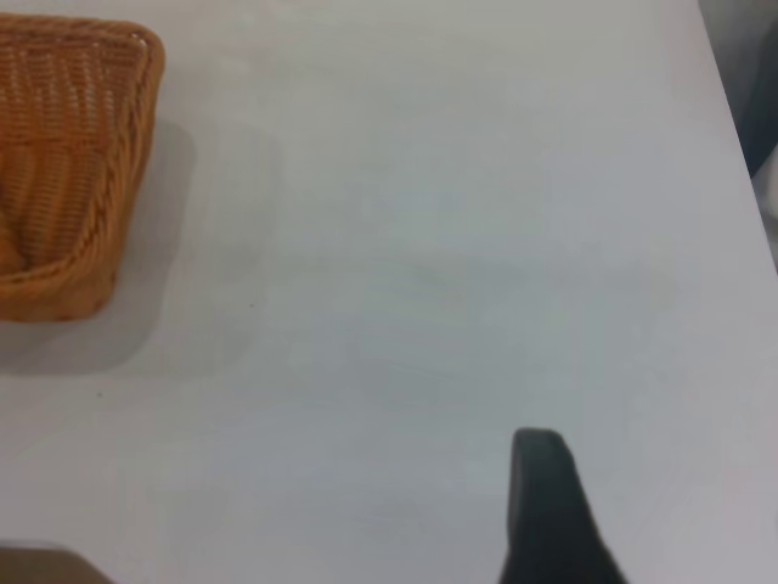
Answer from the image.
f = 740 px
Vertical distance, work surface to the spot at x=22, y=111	0.03 m
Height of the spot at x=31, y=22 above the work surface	0.09 m
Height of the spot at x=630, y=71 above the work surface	0.00 m
